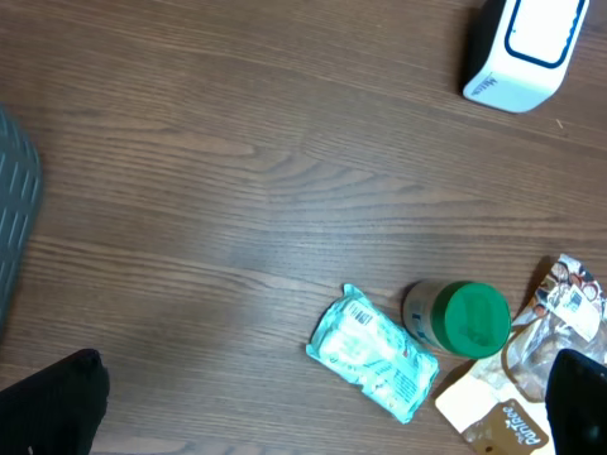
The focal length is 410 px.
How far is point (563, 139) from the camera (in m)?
0.49
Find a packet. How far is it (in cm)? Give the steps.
Pixel: (361, 345)
Opposite edges: (324, 315), (428, 391)
Size in pixels = √((428 − 324)² + (391 − 315)²) = 129 px
Actual size ≈ 12.2 cm
Depth = focal length × actual size / size in pixels = 410 × 12.2 / 129 = 38.8 cm
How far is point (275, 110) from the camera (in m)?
0.42
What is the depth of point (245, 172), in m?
0.41
